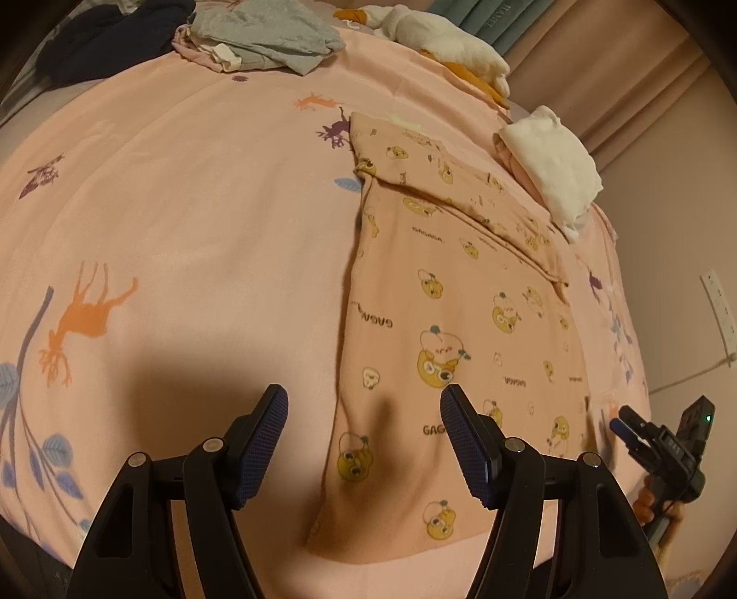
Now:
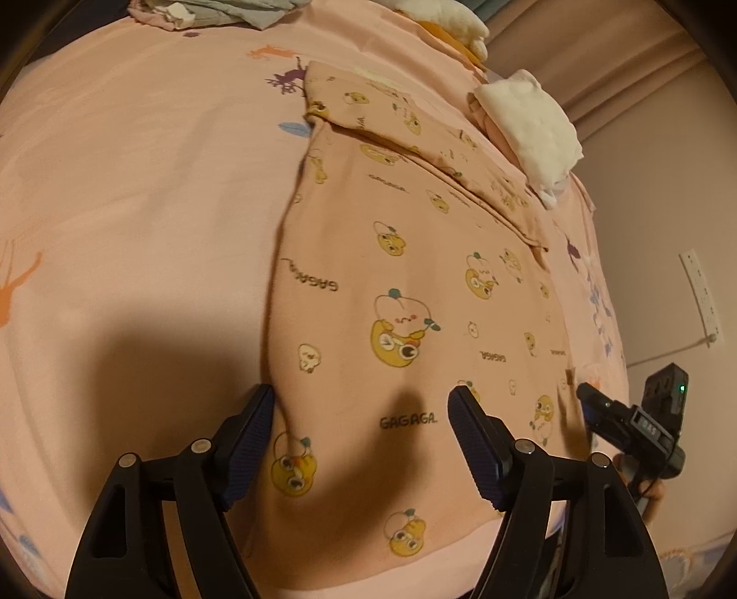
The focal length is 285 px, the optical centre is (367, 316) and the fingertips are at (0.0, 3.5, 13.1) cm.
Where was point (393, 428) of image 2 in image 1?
[432, 434]
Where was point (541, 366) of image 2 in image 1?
[558, 391]
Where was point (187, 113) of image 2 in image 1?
[253, 166]
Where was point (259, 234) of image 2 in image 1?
[329, 281]
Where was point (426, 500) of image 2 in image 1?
[457, 494]
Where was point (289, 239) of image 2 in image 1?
[356, 287]
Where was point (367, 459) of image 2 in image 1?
[411, 457]
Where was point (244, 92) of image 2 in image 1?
[299, 147]
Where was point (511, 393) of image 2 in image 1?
[529, 413]
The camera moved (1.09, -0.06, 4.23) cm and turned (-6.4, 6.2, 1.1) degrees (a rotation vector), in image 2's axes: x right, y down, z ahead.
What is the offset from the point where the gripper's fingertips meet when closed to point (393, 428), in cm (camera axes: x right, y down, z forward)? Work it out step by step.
Same point in image 1: (432, 434)
Lens distortion: too large to triangulate
Depth by eye: about 13.1 cm
Right of the camera: about 1.3 cm
Down from the camera: about 5.5 cm
From the fingertips = (right, down, depth) - fingertips = (1.3, 5.5, 13.1) - (0.0, 3.5, 13.1) = (1.3, 2.0, 0.0) cm
Between the fingers? no
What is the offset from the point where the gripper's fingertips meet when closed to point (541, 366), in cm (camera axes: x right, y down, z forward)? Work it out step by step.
Same point in image 1: (558, 391)
Lens distortion: too large to triangulate
Depth by eye: about 24.2 cm
Right of the camera: about 17.3 cm
Down from the camera: about 5.0 cm
From the fingertips = (right, down, depth) - fingertips = (17.3, 5.0, 24.2) - (0.0, 3.5, 13.1) = (17.3, 1.5, 11.1) cm
Between the fingers? no
